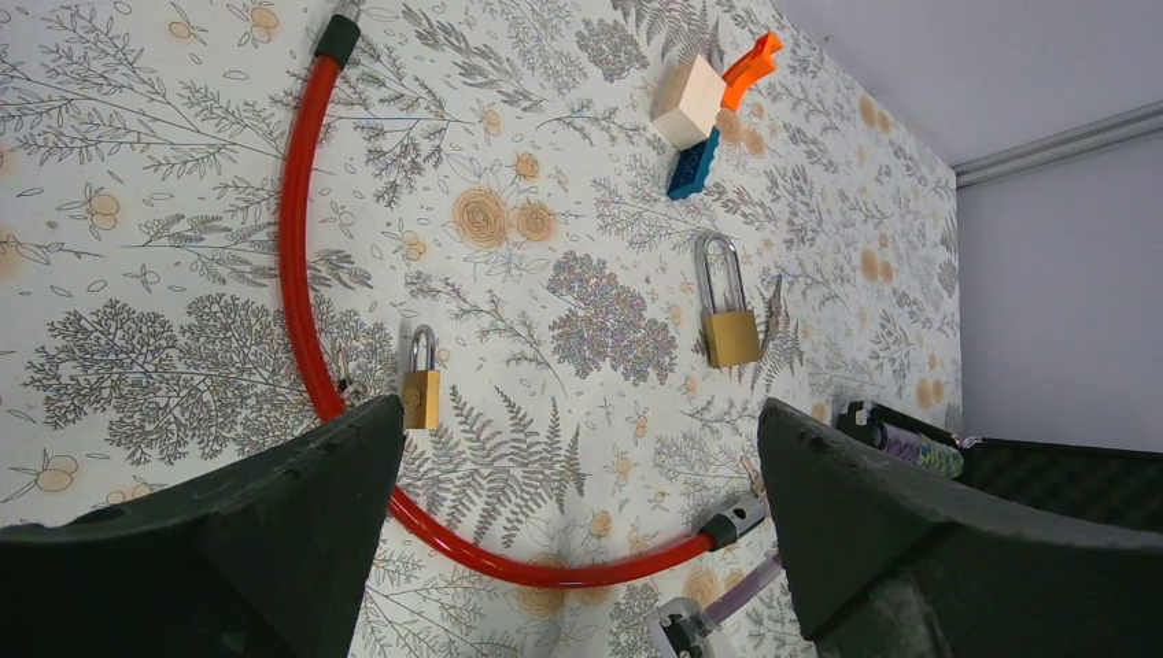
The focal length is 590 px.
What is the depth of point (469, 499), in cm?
35.1
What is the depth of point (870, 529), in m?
0.090
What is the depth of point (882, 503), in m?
0.086
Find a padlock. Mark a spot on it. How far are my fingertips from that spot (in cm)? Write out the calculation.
Where the fingertips would meet: pixel (575, 409), depth ~ 14.9 cm
Padlock: pixel (421, 380), depth ~ 31.1 cm
Ahead = object depth - fingertip depth = 31.1 - 14.9 = 16.2 cm
Right of the fingertips ~ -8.4 cm
Down from the fingertips ~ 0.5 cm
Distance = sqrt(ahead**2 + right**2 + down**2) = sqrt(16.2**2 + (-8.4)**2 + 0.5**2) = 18.3 cm
